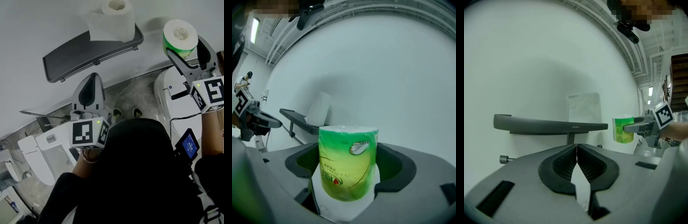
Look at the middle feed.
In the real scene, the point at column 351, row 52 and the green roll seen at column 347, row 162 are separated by 402 mm, point to point.
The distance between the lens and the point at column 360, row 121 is 206 mm.
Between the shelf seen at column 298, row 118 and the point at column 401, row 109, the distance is 330 mm.
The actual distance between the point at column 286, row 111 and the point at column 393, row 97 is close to 426 mm.
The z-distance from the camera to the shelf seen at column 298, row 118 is 198 mm.
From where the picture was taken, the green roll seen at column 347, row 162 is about 54 mm away.
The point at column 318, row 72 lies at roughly 321 mm from the camera.
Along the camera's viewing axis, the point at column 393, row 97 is 174 mm out.
